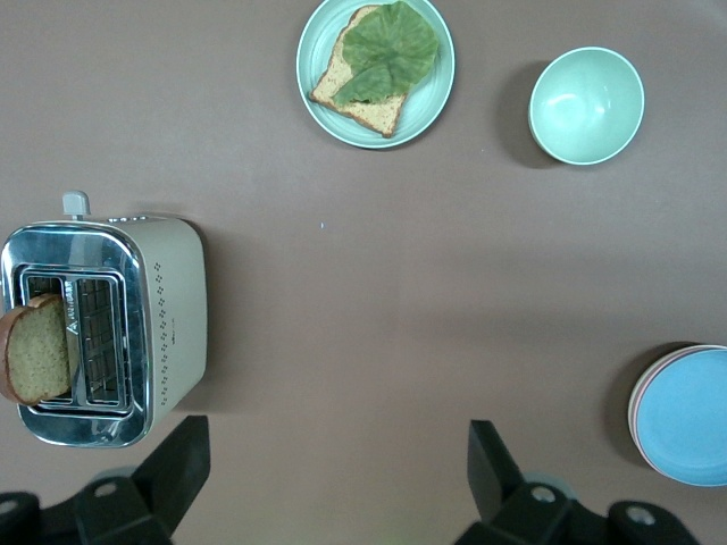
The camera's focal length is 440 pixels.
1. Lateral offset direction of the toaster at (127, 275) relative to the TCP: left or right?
Left, judging by the image.
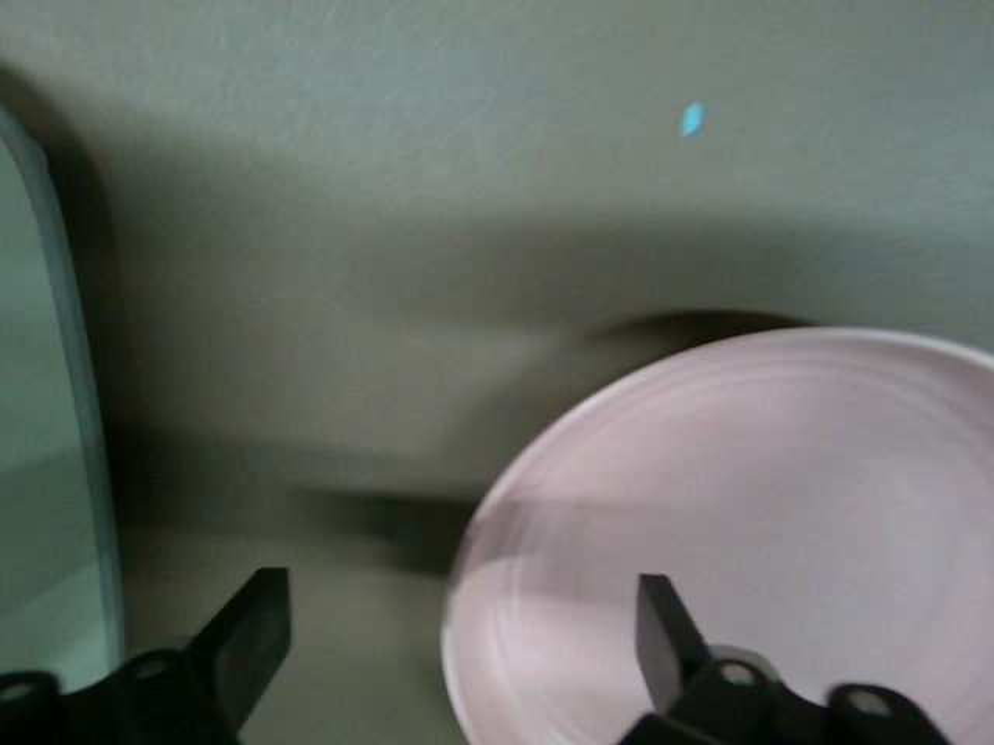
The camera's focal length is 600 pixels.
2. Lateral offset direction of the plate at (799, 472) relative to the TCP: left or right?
Right, judging by the image.
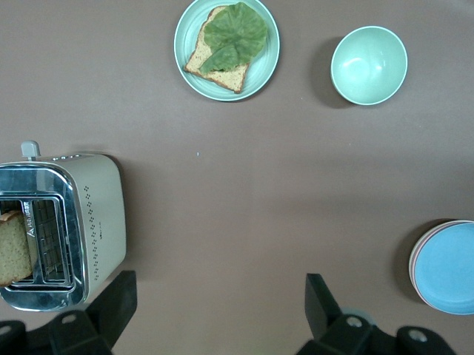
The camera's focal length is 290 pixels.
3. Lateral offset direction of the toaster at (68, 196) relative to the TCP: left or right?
Left, judging by the image.
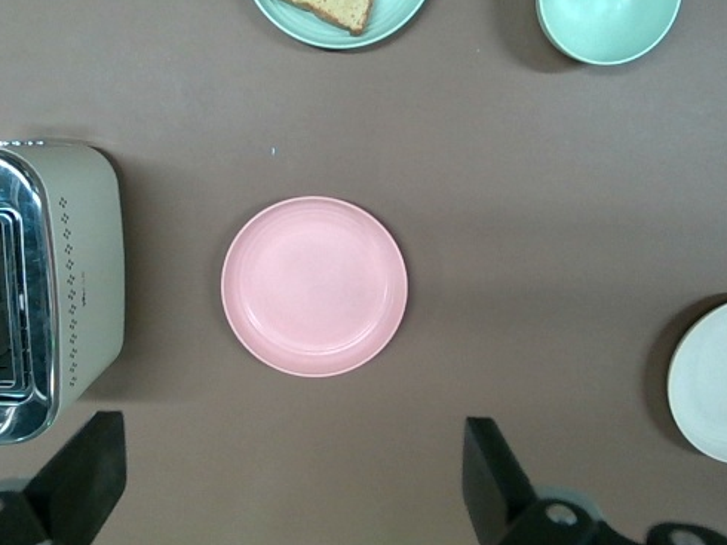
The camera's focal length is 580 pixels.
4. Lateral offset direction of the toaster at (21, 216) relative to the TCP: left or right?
Left, judging by the image.
